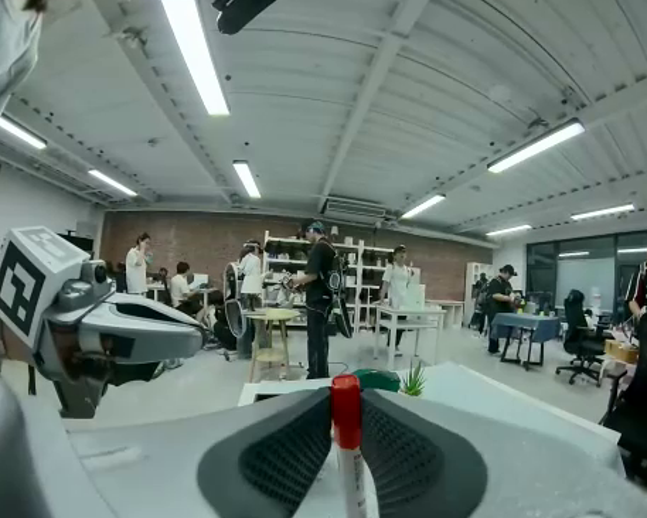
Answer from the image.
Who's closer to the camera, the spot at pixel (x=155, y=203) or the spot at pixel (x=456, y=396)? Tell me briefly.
The spot at pixel (x=456, y=396).

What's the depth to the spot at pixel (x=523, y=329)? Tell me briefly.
Estimated at 2.12 m.

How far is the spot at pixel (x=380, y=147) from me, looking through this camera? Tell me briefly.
2.60 m.

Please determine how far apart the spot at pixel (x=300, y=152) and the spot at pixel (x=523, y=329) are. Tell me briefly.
I get 3.98 m.

